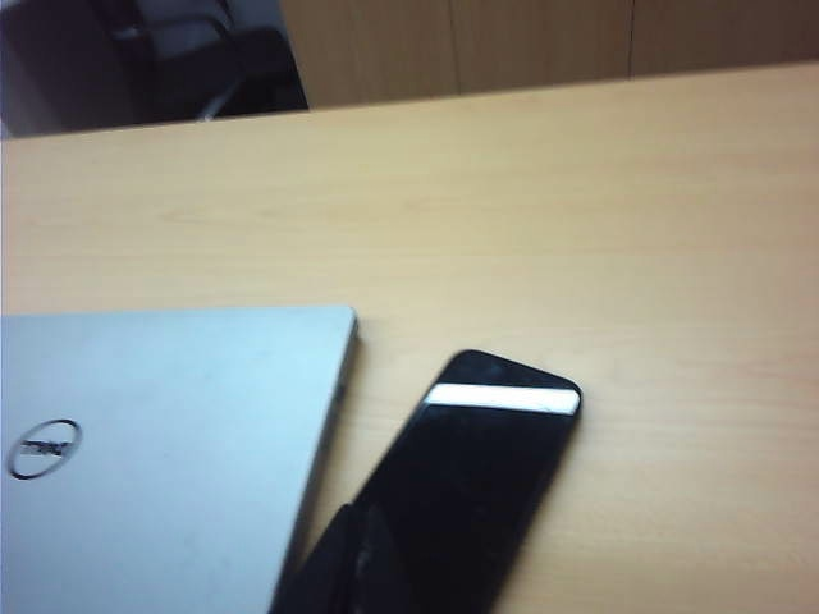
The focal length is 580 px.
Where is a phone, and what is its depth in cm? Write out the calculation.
Pixel: (493, 475)
Edge pixels: (392, 446), (532, 514)
Apparent size = √((532 − 392)² + (514 − 446)²) = 156 px
Real size ≈ 7.9 cm
Distance from the camera = focal length × real size / apparent size = 580 × 7.9 / 156 = 29.4 cm
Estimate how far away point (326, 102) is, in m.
1.940
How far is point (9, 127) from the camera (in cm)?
181.1
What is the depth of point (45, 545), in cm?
28.5
